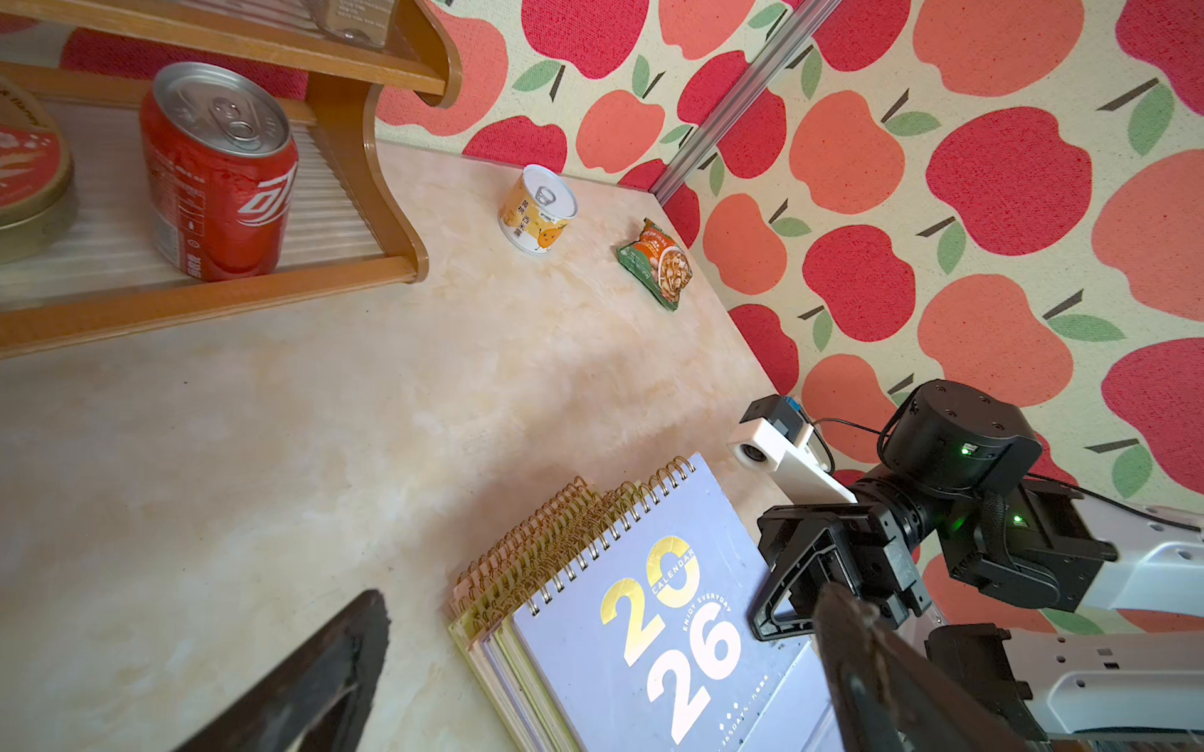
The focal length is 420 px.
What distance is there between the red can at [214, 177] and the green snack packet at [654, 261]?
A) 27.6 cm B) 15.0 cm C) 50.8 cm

C

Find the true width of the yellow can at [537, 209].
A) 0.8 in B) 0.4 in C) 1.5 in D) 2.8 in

D

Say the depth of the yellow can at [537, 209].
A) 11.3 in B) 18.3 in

B

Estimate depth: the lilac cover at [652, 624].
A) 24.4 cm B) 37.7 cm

A

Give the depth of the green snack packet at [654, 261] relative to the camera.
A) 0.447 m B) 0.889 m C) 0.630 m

C

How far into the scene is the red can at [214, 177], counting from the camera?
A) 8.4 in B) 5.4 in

A

